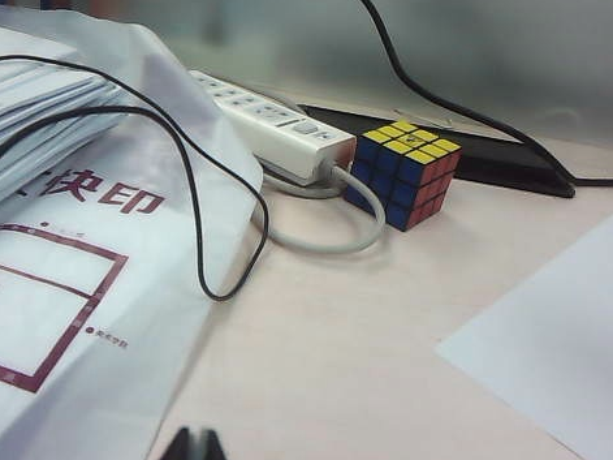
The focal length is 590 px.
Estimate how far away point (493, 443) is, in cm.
28.5
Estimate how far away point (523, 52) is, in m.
0.618
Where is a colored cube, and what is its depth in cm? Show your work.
Location: (404, 162)
Opposite edges: (355, 155), (444, 193)
Span in the image = √((444 − 355)² + (193 − 155)²) = 97 px
Real span ≈ 7.4 cm
Depth = focal length × real span / span in the image = 590 × 7.4 / 97 = 45.0 cm
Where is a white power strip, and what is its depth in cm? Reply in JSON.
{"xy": [299, 147], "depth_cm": 44.7}
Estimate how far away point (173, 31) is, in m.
0.649
